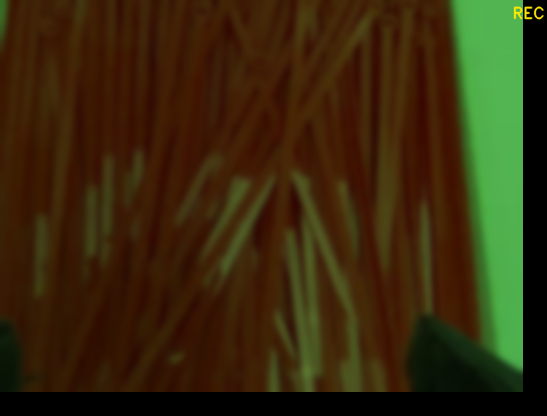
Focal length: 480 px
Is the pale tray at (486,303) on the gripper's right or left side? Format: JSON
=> {"value": "right"}
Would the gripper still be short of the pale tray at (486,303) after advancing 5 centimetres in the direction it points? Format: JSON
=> {"value": true}
